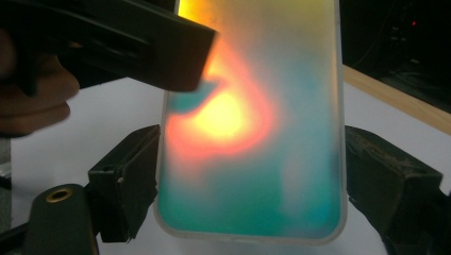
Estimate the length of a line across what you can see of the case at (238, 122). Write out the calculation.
True size ≈ 6.4 cm
Endpoints: (162, 122), (343, 122)
Apparent size = 343 - 162 = 181 px
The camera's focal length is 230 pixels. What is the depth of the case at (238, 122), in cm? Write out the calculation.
Distance = focal length × true size / apparent size = 230 × 6.4 / 181 = 8.1 cm
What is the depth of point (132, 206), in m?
0.068
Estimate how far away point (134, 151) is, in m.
0.071
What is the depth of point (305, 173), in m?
0.078
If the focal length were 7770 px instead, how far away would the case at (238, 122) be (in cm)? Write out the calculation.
Distance = focal length × true size / apparent size = 7770 × 6.4 / 181 = 274.7 cm
